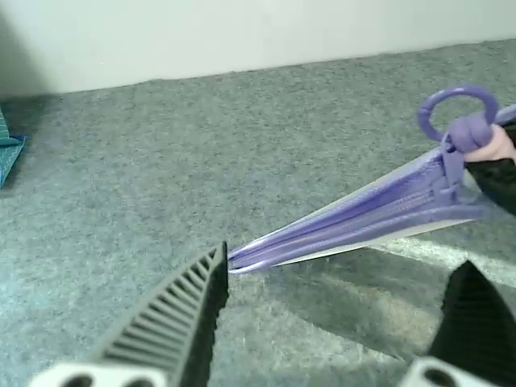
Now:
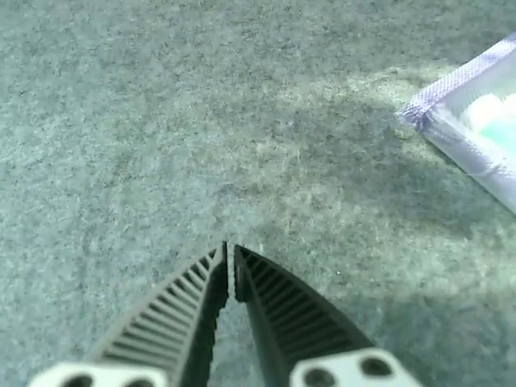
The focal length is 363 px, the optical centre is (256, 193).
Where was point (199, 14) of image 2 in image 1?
[201, 182]
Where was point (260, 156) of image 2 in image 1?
[242, 282]
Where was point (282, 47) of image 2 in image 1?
[253, 209]
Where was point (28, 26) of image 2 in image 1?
[86, 185]
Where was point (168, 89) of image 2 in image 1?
[184, 235]
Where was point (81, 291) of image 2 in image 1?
hidden
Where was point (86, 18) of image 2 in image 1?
[127, 182]
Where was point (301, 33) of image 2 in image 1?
[264, 199]
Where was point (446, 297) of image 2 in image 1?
[342, 365]
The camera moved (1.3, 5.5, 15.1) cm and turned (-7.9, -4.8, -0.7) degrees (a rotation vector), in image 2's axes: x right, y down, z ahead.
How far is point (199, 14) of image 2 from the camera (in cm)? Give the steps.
Match in image 1: (201, 182)
Lens distortion: small
Corrected for the turn = (201, 182) rotated by (7.9, 4.8, 0.7) degrees = (232, 131)
Shift in y = 131 - 14 = 117 px
Pixels from centre = 131 - 193 = -62 px
Depth = (focal length * move down - pixels from centre * move ahead) / shift = (363 * 5.5 - (-62) * 15.1) / 117 = (1996.5 - (-936.2)) / 117 = 2932.7 / 117 = 25.1 cm
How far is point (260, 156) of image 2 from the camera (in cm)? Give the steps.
Match in image 1: (242, 282)
Lens distortion: small
Corrected for the turn = (242, 282) rotated by (7.9, 4.8, 0.7) degrees = (272, 230)
Shift in y = 230 - 156 = 74 px
Pixels from centre = 230 - 193 = 37 px
Depth = (focal length * move down - pixels from centre * move ahead) / shift = (363 * 5.5 - 37 * 15.1) / 74 = (1996.5 - 558.7) / 74 = 1437.8 / 74 = 19.4 cm
